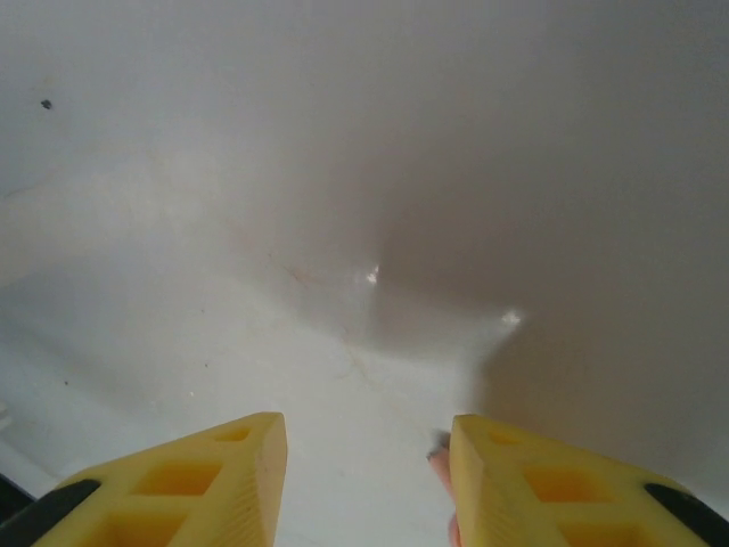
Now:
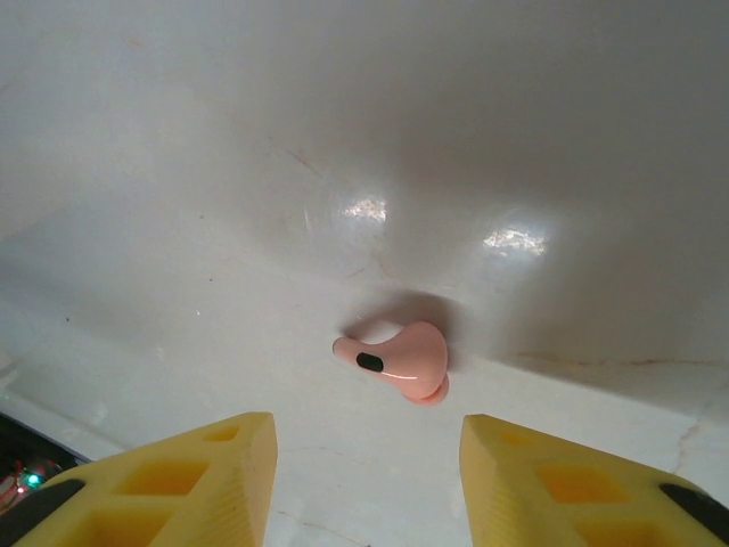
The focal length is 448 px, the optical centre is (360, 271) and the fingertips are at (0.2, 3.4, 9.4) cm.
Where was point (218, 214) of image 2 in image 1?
[217, 310]
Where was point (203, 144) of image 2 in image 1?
[209, 250]
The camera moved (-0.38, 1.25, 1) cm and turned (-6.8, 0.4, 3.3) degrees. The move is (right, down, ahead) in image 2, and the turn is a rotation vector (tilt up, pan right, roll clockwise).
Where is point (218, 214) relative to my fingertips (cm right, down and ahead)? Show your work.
In image 1: (217, 310)
Lens distortion: small
With the camera's turn undone = (217, 310) rotated by (6.8, -0.4, -3.3) degrees = (215, 265)
Shift in y = 265 - 214 = 51 px
Pixels from centre = 265 - 271 = -6 px
Depth = (focal length * move down - pixels from centre * move ahead) / shift = (448 * 1.25 - (-6) * 1) / 51 = (560 - (-6)) / 51 = 566 / 51 = 11.1 cm
Right of the camera = (x - centre x) * depth / focal length = (218 - 360) * 11.1 / 448 = -3.5 cm
Down from the camera = (y - centre y) * depth / focal length = (214 - 271) * 11.1 / 448 = -1.4 cm
Offset = (right, down, depth) - fingertips = (-3.5, -1.4, 11.1) - (0.2, 3.4, 9.4) = (-3.7, -4.8, 1.7) cm
Would closing now pinch that exact spot? no
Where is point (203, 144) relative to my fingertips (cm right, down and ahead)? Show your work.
In image 1: (209, 250)
Lens distortion: small
With the camera's turn undone = (209, 250) rotated by (6.8, -0.4, -3.3) degrees = (201, 205)
Shift in y = 205 - 144 = 61 px
Pixels from centre = 205 - 271 = -66 px
Depth = (focal length * move down - pixels from centre * move ahead) / shift = (448 * 1.25 - (-66) * 1) / 61 = (560 - (-66)) / 61 = 626 / 61 = 10.3 cm
Right of the camera = (x - centre x) * depth / focal length = (203 - 360) * 10.3 / 448 = -3.6 cm
Down from the camera = (y - centre y) * depth / focal length = (144 - 271) * 10.3 / 448 = -2.9 cm
Offset = (right, down, depth) - fingertips = (-3.6, -2.9, 10.3) - (0.2, 3.4, 9.4) = (-3.8, -6.3, 0.9) cm
Would closing now pinch that exact spot? no
